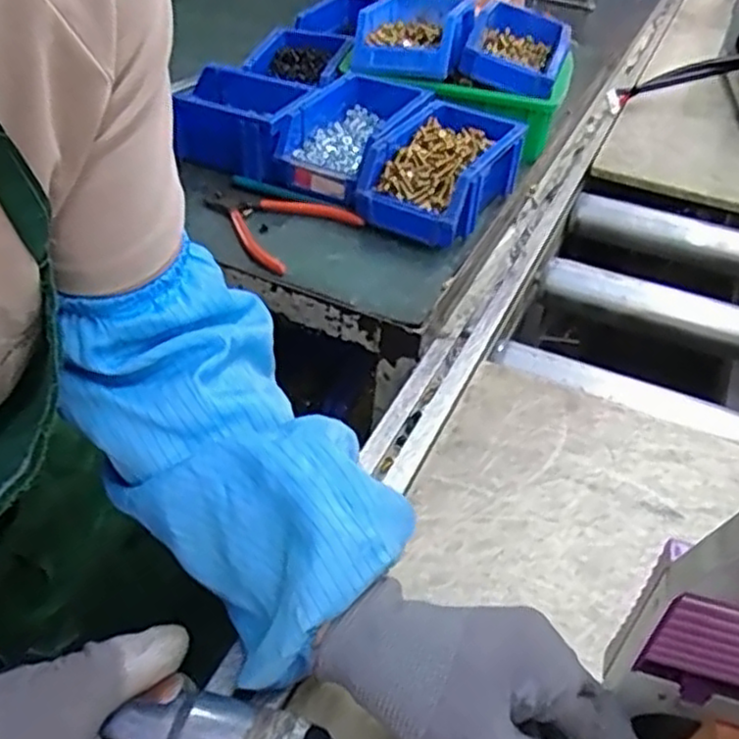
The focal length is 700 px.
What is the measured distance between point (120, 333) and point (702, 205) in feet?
2.337

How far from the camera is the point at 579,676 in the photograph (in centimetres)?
27.9

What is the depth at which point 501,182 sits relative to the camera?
0.712m

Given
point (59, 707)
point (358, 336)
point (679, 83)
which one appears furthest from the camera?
point (679, 83)

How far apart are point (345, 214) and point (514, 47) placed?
1.162ft

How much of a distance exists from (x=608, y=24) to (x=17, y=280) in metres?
1.474

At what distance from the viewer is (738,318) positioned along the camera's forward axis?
0.656 meters

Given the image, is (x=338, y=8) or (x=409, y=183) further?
(x=338, y=8)

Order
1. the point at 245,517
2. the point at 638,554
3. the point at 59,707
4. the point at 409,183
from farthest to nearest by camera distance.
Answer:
1. the point at 409,183
2. the point at 638,554
3. the point at 245,517
4. the point at 59,707

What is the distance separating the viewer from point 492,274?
654mm

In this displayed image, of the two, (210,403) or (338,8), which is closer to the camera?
(210,403)

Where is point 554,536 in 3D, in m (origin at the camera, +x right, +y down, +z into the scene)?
(0.115, 0.104, 0.438)

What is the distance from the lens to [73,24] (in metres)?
0.229

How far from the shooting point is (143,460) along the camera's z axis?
324 mm

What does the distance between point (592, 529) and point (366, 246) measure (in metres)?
0.330

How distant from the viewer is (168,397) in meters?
0.321

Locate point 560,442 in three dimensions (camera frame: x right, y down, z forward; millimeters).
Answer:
(135, 52, 497)

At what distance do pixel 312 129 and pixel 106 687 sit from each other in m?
0.578

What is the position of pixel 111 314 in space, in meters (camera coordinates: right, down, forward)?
(-0.116, -0.025, 0.317)

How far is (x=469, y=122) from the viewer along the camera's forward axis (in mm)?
703

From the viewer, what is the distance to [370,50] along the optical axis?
30.18 inches

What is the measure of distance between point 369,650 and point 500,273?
438 millimetres
